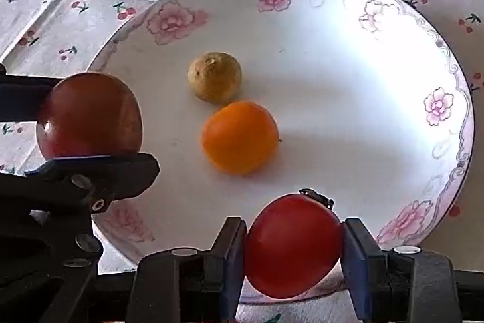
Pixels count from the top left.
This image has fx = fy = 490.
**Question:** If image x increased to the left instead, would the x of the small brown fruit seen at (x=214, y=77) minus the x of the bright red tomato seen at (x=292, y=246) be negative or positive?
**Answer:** positive

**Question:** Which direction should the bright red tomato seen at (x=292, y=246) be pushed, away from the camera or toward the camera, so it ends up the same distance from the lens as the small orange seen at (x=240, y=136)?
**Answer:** away from the camera

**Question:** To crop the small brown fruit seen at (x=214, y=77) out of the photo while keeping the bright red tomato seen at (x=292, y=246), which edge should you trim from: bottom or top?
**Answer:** top

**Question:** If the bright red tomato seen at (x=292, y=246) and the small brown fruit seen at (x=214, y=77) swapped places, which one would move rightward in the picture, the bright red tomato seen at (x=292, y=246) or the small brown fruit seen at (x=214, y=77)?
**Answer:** the small brown fruit

